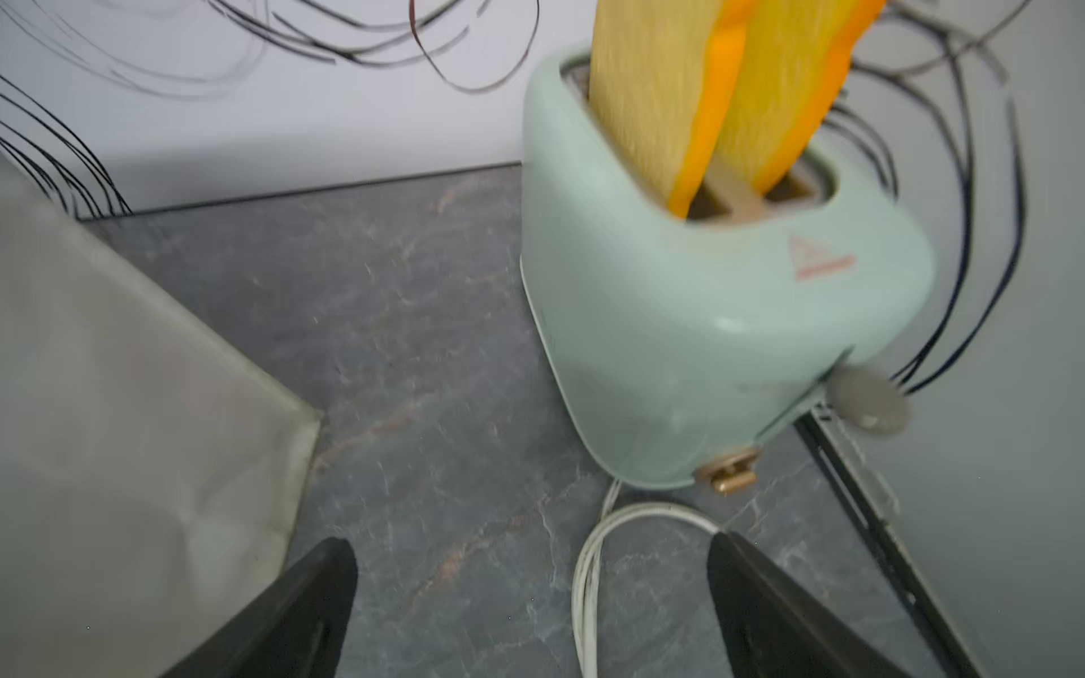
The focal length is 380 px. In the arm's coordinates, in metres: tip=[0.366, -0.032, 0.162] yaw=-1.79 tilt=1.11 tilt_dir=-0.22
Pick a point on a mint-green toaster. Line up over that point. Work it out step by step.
Mint-green toaster: pixel (703, 324)
Spot straight below the gripper: (533, 603)
Error right in the image ≈ 0.059 m
Error up in the image ≈ 0.066 m
Image right, in the arm's axes = (cos(yaw), sin(yaw)) = (cos(-1.79), sin(-1.79)) = (-0.217, -0.976)
Image up, in the arm's axes = (-sin(yaw), cos(yaw)) = (0.976, -0.217)
Move = error right × image right + error up × image up = 0.059 × (-0.217, -0.976) + 0.066 × (0.976, -0.217) = (0.052, -0.072) m
Goal = tip + move = (0.366, -0.032) + (0.052, -0.072) = (0.418, -0.104) m
Distance to move = √(0.052² + (-0.072)²) = 0.089 m
Lined up already (within 0.02 m)? 0.089 ≥ 0.02, so no
